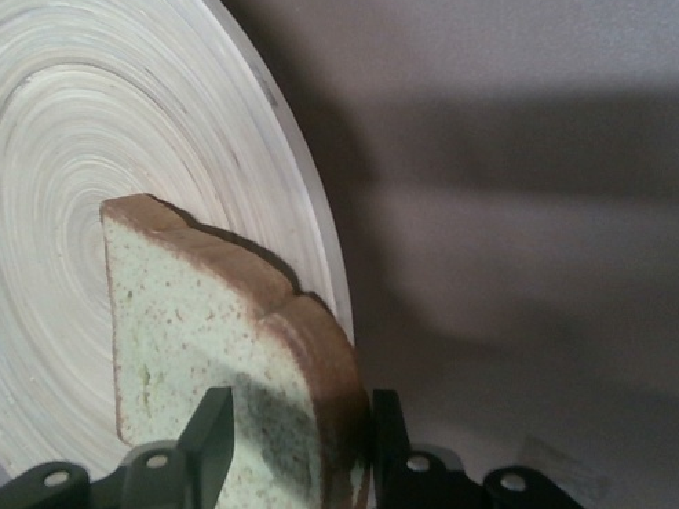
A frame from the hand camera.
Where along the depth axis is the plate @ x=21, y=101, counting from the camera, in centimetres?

Its depth is about 24.6 cm.

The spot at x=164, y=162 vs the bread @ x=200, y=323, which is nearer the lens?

The bread @ x=200, y=323, it seems.

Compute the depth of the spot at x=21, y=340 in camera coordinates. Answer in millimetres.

Looks like 303 mm.

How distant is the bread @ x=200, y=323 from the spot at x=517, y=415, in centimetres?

Estimated: 11.1 cm.

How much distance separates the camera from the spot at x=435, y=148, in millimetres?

172 mm or so.

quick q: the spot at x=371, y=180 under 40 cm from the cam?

yes

